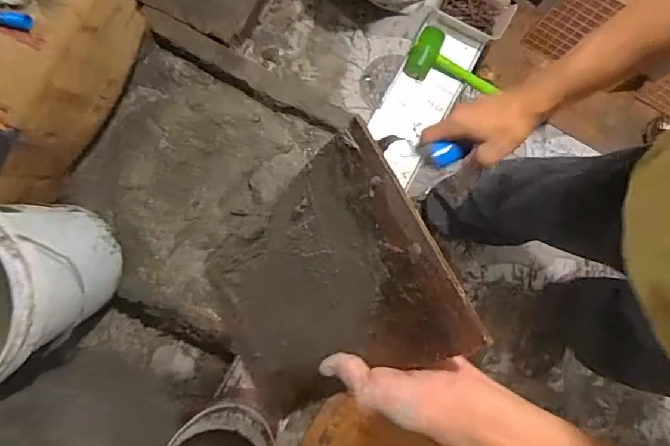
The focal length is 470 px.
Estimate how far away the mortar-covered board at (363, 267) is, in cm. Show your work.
Opposite edges: (351, 120), (480, 350)
Physical size ≈ 25.4 cm
Apparent size = √((480 − 351)² + (350 − 120)²) = 264 px
Distance = focal length × physical size / apparent size = 470 × 25.4 / 264 = 45.2 cm
